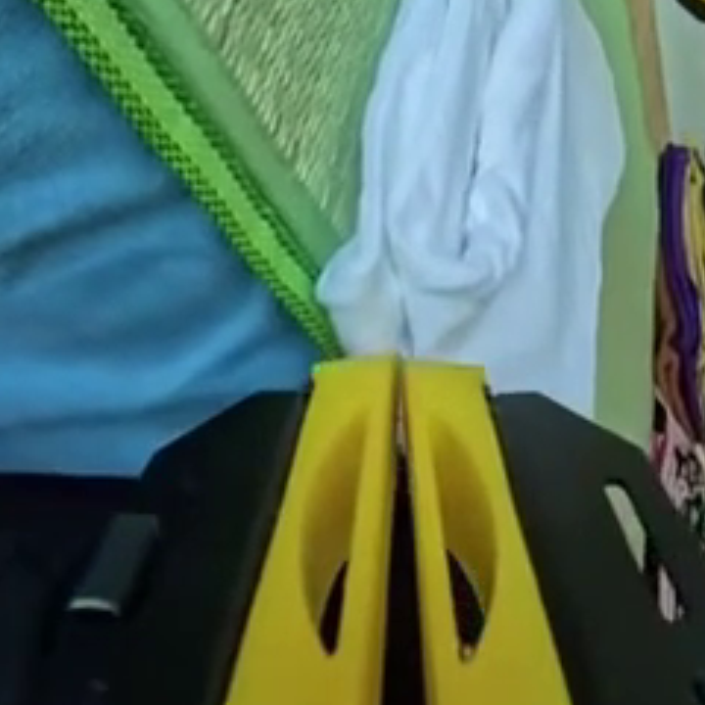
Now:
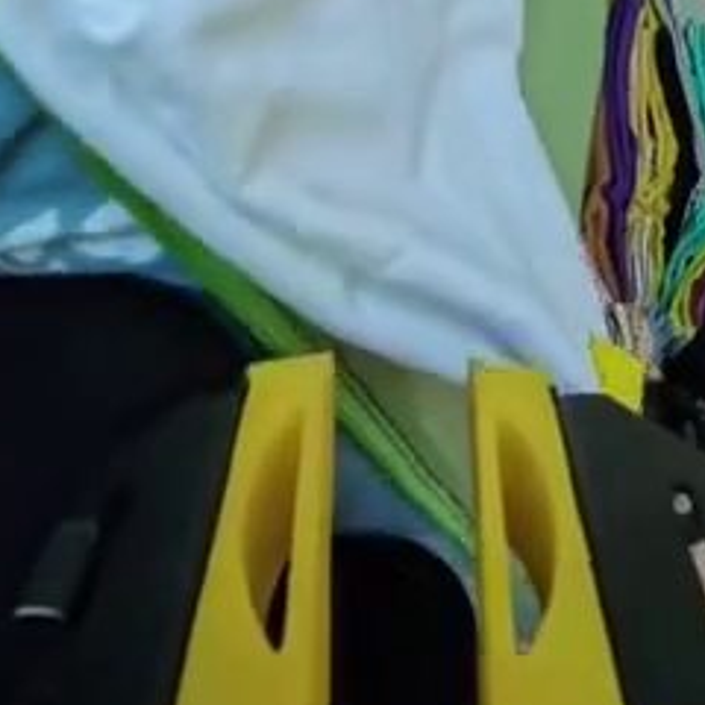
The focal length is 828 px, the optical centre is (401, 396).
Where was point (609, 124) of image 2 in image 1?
[670, 276]
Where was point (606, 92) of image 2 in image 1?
[664, 244]
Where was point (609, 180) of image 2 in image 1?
[676, 330]
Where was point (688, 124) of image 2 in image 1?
out of view
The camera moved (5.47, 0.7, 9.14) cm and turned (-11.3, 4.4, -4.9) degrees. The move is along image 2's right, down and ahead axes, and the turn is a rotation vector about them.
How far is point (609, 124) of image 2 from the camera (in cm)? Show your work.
In image 1: (670, 276)
Lens distortion: too large to triangulate
Depth by eye ~ 134.4 cm
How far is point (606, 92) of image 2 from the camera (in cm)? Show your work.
In image 1: (664, 244)
Lens distortion: too large to triangulate
Depth by eye ~ 135.8 cm
